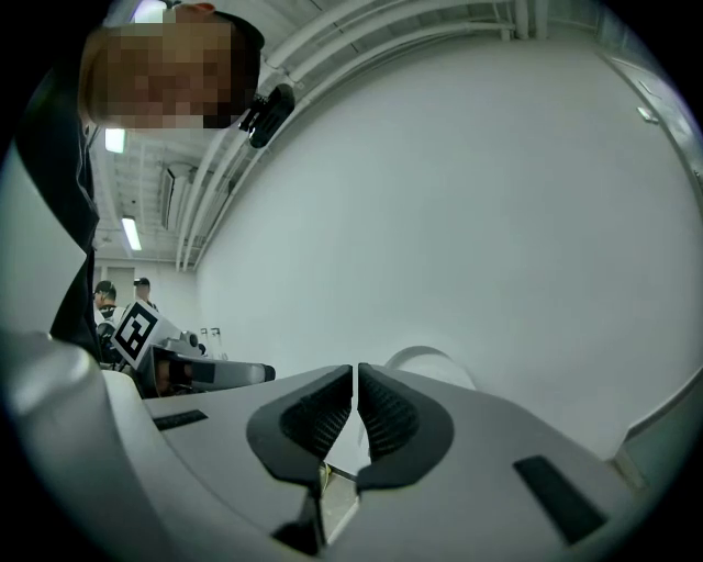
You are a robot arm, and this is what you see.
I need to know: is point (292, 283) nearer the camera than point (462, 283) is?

No

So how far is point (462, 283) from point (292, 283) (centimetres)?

84.1 cm

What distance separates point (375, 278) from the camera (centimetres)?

64.8 cm

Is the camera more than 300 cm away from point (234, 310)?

No

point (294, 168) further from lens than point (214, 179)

No

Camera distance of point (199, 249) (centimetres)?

254.3 cm

